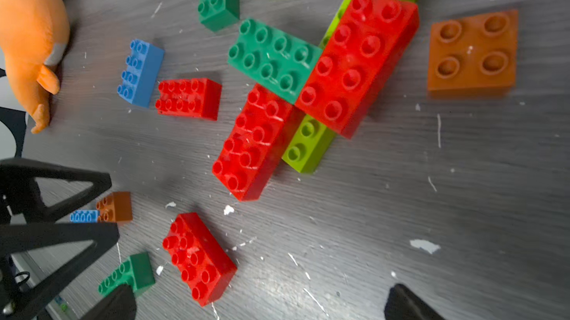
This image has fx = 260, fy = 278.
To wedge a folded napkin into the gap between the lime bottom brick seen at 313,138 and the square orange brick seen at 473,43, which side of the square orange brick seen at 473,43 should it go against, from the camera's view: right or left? left
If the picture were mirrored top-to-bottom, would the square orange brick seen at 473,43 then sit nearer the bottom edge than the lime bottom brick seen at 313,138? yes
